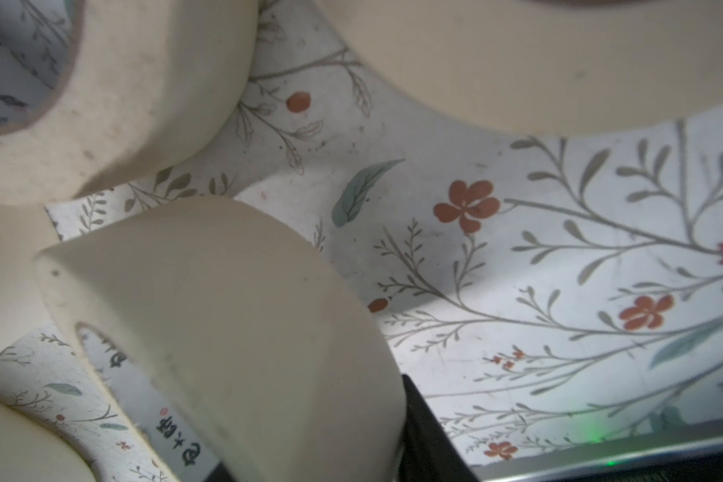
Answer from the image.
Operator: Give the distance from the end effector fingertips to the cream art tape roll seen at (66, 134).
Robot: 104 mm
